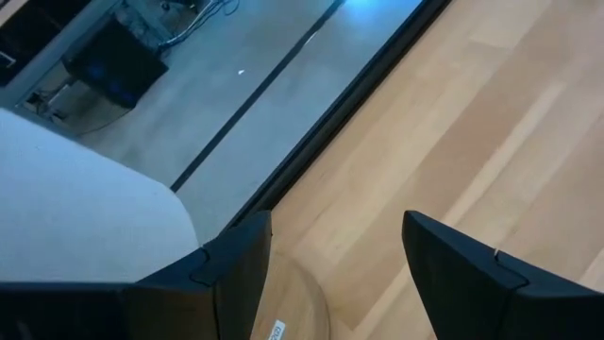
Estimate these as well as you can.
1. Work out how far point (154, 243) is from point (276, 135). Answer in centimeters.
156.8 cm
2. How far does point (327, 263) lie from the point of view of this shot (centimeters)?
29.0 cm
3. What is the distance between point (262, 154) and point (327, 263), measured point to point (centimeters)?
139.6 cm
